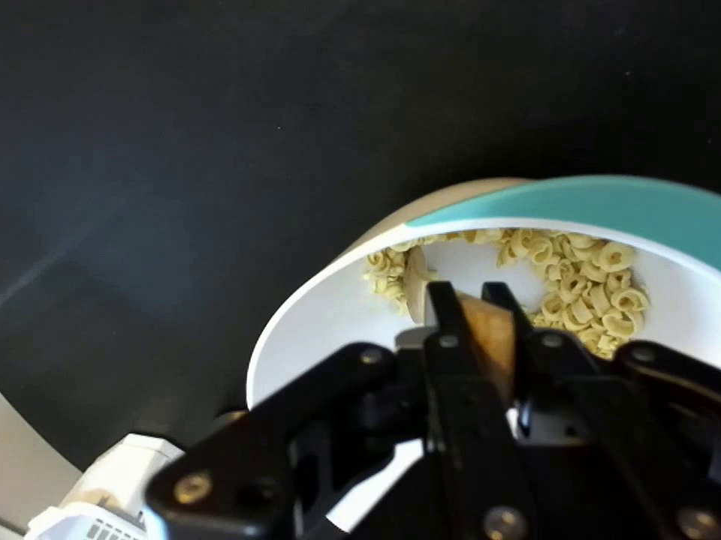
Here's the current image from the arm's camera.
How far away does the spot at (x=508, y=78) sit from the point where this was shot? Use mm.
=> 324
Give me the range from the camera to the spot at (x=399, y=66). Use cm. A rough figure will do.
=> 33
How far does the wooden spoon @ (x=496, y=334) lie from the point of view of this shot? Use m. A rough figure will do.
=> 0.14
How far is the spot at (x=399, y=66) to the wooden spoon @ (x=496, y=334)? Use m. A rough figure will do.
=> 0.24
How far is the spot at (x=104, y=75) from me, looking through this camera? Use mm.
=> 386
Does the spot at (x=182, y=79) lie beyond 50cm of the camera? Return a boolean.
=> False
